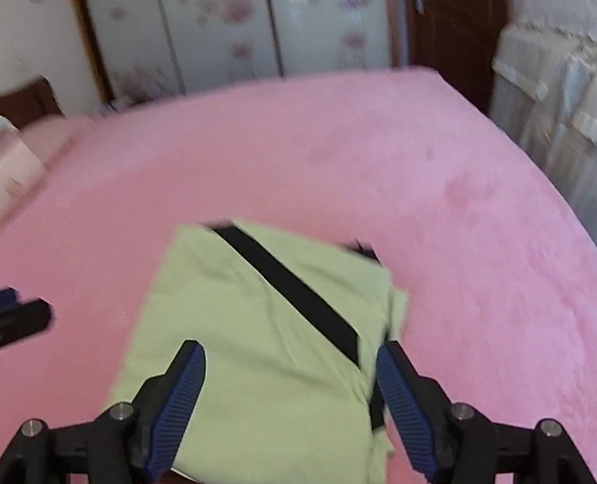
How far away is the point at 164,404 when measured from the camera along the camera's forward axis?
76 mm

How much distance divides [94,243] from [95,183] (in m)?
0.349

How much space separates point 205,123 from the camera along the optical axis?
1003mm

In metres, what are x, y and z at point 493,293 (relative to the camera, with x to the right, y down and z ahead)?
(0.231, 0.058, 0.339)

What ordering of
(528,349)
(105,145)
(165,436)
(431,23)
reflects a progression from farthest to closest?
(431,23), (105,145), (528,349), (165,436)

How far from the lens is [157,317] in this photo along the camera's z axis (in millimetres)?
364

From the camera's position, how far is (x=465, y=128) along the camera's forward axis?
2.270 feet

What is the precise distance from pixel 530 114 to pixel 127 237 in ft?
4.872

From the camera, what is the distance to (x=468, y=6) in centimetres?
180.2

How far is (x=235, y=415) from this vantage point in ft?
0.899

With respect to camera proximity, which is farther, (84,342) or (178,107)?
(178,107)

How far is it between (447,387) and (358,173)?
1.371 ft

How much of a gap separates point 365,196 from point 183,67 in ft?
6.452

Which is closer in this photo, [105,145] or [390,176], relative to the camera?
[390,176]

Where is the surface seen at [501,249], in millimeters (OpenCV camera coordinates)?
(278, 7, 389)

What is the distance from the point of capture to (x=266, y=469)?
23.0 cm

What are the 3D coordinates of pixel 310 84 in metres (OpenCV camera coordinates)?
(0.051, -0.622, 1.192)

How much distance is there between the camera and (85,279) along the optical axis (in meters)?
0.468

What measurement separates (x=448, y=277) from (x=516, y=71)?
1444 millimetres

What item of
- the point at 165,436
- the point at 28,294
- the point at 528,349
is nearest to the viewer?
the point at 165,436

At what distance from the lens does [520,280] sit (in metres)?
0.343

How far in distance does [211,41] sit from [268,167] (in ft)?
5.420

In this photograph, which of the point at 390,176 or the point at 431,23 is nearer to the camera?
the point at 390,176
